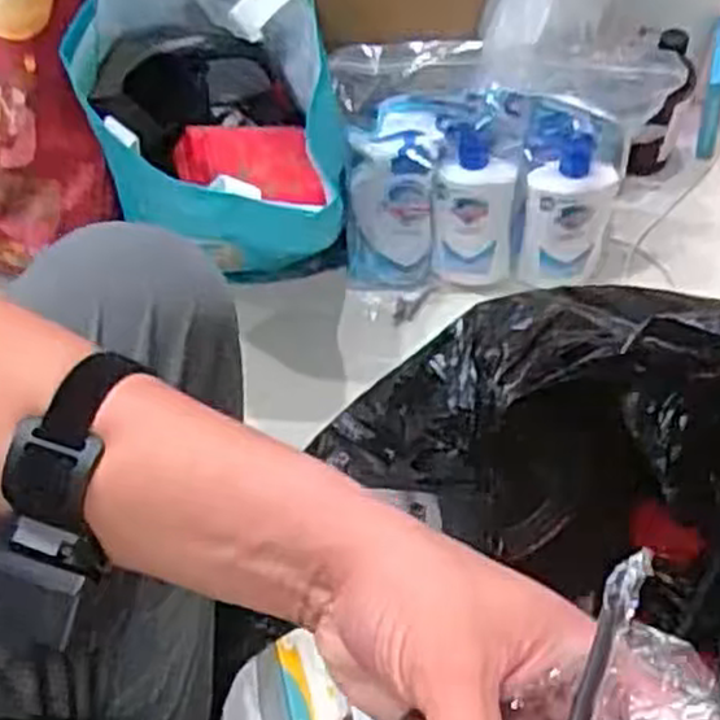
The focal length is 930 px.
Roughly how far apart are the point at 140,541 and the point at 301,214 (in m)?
0.531

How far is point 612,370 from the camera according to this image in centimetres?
59.5

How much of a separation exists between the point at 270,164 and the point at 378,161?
114mm

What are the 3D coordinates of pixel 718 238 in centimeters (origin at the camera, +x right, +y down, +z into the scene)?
(41.5, -13.7, 112.0)

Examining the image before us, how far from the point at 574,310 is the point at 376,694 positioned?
38.2cm

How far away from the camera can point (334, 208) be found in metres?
0.857

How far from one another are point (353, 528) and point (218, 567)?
0.061m

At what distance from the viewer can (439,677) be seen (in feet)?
0.885

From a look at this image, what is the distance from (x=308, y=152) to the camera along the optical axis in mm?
973

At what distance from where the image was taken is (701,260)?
1.129 metres

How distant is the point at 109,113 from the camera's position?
799 millimetres

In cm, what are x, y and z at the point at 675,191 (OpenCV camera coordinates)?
(39.0, -20.4, 119.9)

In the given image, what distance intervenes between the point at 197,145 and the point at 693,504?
552 mm

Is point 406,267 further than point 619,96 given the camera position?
Yes

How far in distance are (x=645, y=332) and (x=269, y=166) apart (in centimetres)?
47.7

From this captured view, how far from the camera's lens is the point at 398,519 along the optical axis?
316 mm

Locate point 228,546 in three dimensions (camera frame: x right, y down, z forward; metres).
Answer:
(-0.049, 0.070, 0.335)

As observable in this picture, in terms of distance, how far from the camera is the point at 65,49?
0.825 metres

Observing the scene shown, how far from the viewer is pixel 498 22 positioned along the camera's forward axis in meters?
0.934
